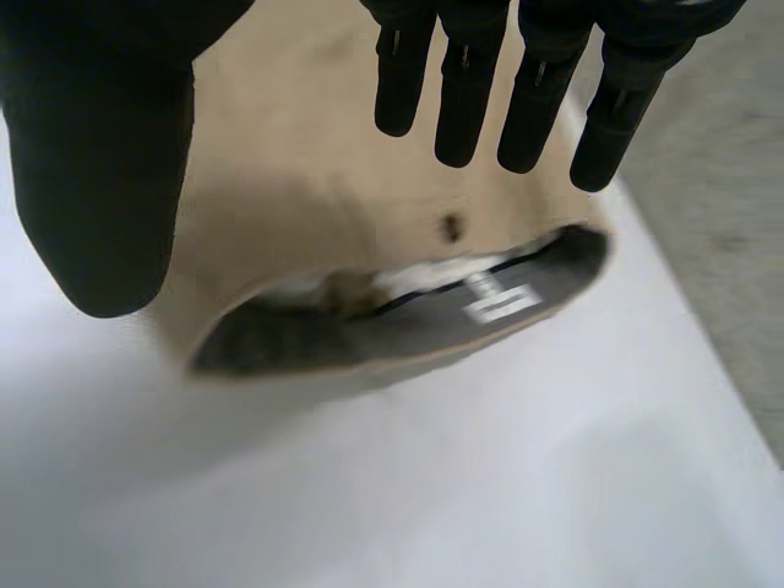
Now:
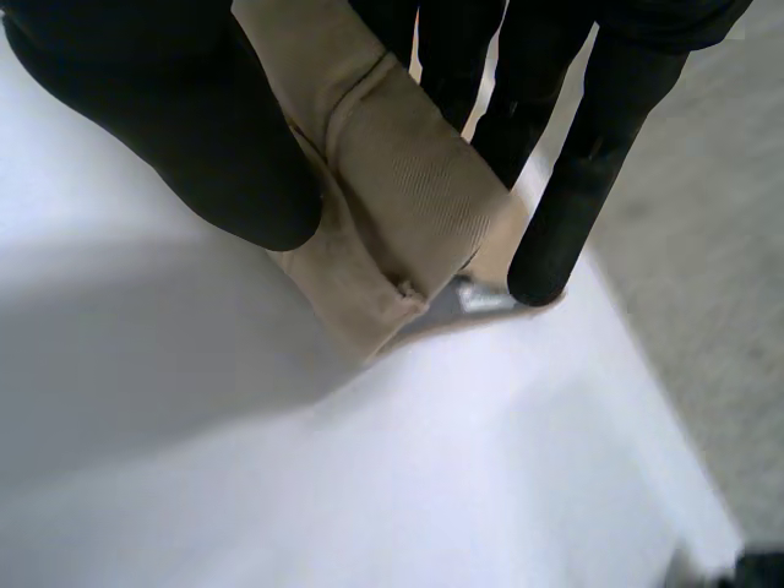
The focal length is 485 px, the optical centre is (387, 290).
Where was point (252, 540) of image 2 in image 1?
[325, 552]
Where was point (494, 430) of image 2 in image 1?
[552, 471]
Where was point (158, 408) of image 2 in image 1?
[257, 438]
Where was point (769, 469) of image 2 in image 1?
out of view
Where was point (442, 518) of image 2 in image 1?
[495, 551]
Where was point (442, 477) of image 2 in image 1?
[497, 512]
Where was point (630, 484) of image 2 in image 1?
[707, 537]
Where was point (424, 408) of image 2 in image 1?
[482, 447]
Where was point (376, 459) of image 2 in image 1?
[434, 492]
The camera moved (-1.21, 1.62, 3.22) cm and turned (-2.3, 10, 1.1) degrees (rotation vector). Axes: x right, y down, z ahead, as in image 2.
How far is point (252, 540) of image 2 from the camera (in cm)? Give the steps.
In image 1: (325, 552)
Lens distortion: small
Without the rotation = (325, 552) rotated by (2.3, -10, -1.1) degrees = (243, 538)
Disparity in x = 243 - 252 = -9 px, too small to triangulate
Depth by eye: about 15.6 cm
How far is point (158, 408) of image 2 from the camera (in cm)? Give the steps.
In image 1: (257, 438)
Lens distortion: small
Without the rotation = (257, 438) rotated by (2.3, -10, -1.1) degrees = (166, 429)
Disparity in y = 429 - 408 = 21 px
Pixels from centre = 429 - 290 = 139 px
Depth = (focal length * move down - pixels from centre * move ahead) / disparity = (485 * 1.62 - 139 * 3.22) / 21 = (785.7 - 447.58) / 21 = 338.12 / 21 = 16.1 cm
